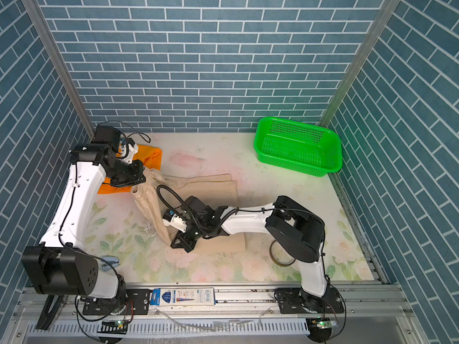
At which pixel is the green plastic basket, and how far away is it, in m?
(305, 148), 1.180 m
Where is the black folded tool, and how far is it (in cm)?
(46, 318), 70.4 cm
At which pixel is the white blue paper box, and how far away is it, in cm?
(159, 296), 75.3 cm
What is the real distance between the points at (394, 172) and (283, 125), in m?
0.504
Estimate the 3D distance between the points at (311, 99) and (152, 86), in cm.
75.1
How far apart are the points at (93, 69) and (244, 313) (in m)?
1.075
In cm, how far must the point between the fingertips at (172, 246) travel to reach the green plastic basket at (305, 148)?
79.2
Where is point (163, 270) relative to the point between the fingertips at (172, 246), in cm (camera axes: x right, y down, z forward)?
-2.7, 6.9, -3.8
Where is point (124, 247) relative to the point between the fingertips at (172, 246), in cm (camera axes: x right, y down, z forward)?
-17.5, 0.9, 1.4
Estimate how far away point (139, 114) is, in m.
1.205
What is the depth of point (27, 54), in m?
0.811
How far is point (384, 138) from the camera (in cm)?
84.6
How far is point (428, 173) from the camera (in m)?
0.680
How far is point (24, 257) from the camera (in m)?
0.399
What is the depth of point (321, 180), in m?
1.073
